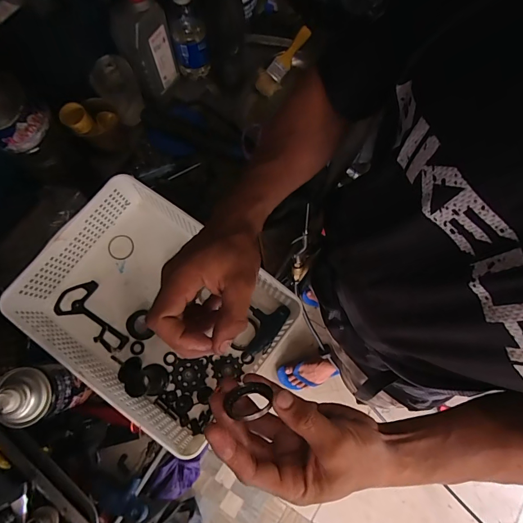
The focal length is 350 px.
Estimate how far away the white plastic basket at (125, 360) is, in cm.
50.5
